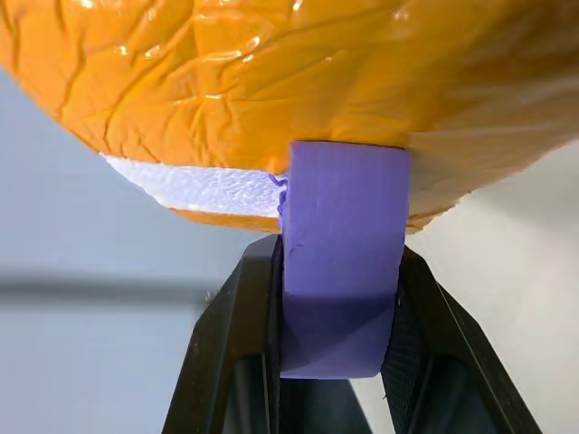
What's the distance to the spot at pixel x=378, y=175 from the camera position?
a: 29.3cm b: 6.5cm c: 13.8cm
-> b
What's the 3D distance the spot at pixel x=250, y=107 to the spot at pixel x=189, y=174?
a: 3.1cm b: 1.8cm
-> a
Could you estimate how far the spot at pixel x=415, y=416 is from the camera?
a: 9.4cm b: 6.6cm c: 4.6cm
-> b
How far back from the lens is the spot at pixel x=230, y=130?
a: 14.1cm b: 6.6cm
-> b
